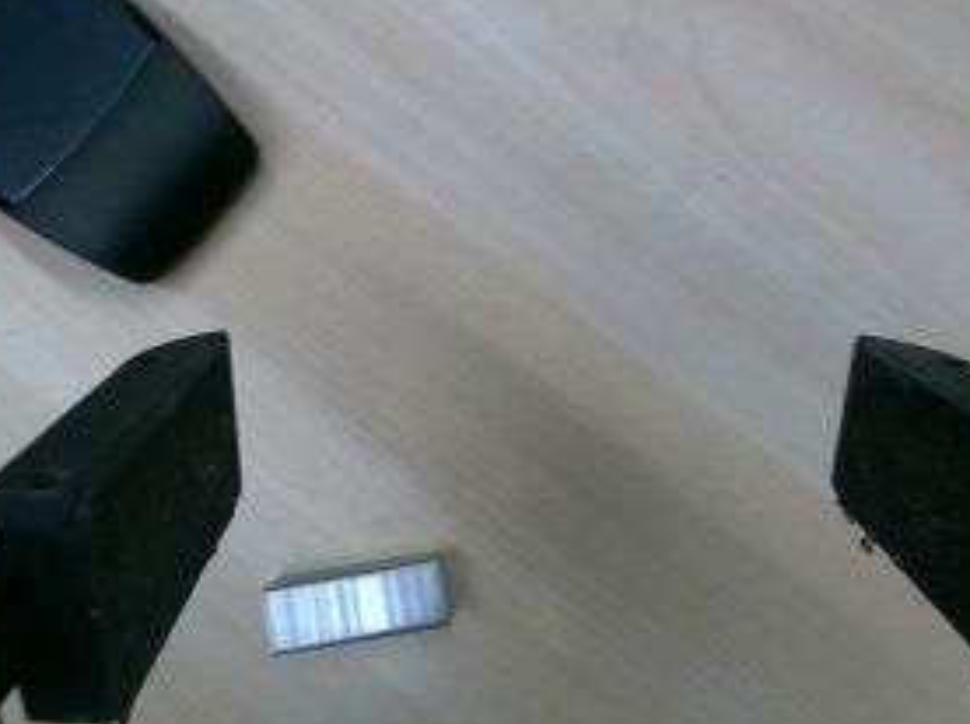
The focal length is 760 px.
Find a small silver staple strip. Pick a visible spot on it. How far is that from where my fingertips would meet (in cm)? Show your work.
Where the fingertips would meet: at (528, 369), depth ≈ 11.2 cm
Small silver staple strip: at (379, 599), depth ≈ 14.0 cm
Forward = object depth - fingertip depth = 14.0 - 11.2 = 2.8 cm
Right of the fingertips ≈ -2.5 cm
Down from the fingertips ≈ 4.4 cm
Straight-line distance = √(forward² + right² + down²) = √(2.8² + (-2.5)² + 4.4²) = 5.8 cm
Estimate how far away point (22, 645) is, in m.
0.065
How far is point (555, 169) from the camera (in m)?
0.158
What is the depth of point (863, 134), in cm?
15.6
